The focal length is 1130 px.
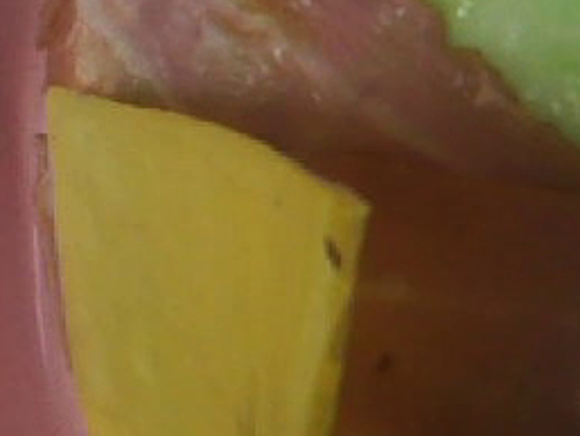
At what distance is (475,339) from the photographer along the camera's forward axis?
136 millimetres

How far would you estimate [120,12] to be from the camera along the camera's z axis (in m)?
0.173

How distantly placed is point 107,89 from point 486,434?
0.079 meters

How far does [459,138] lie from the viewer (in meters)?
0.139

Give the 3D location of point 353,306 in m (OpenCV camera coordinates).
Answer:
(0.008, 0.011, 0.145)

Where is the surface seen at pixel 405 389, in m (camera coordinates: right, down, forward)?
(0.014, 0.022, 0.141)

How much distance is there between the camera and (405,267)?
5.57 inches

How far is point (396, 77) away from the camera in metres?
0.145

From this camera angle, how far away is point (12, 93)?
202 millimetres

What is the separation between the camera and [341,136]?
149mm

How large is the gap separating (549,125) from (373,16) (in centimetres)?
2.8

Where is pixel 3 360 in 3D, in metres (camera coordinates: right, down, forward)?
(-0.053, 0.026, 0.207)

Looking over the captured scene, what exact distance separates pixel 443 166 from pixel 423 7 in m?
0.021

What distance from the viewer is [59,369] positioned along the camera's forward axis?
0.211m

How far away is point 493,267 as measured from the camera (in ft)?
0.441
